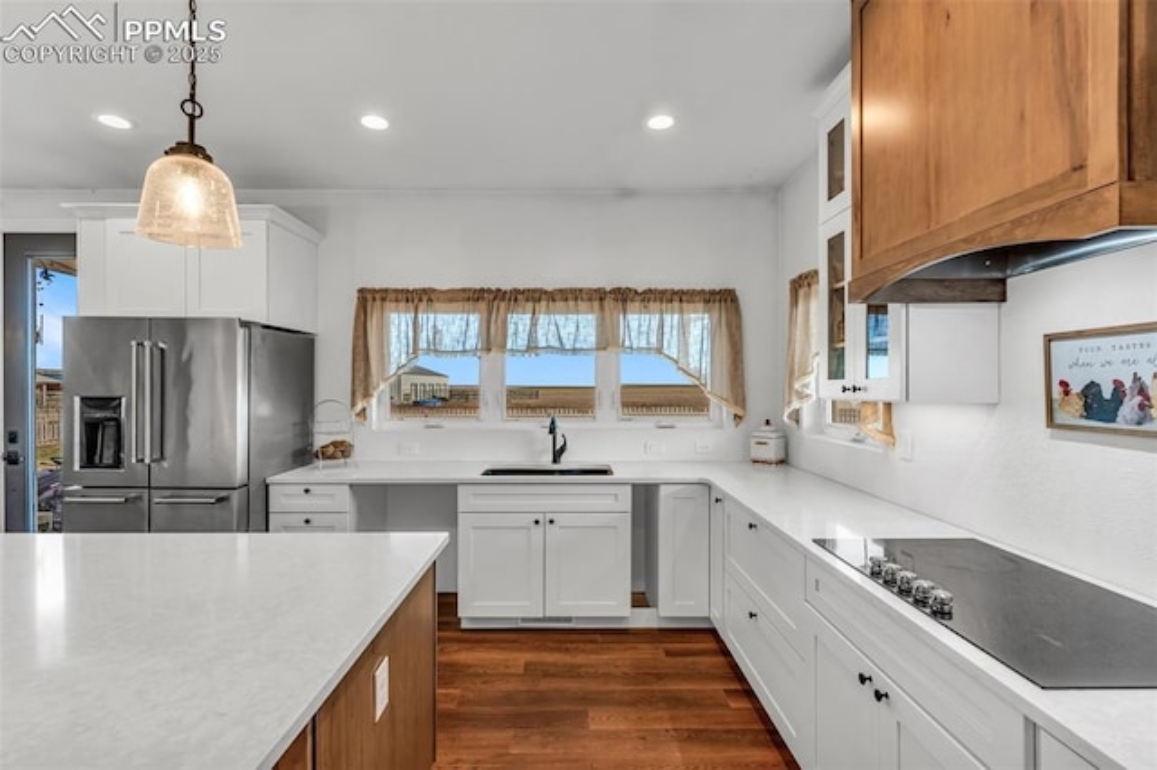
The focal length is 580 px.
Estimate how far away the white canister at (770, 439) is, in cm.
355.3
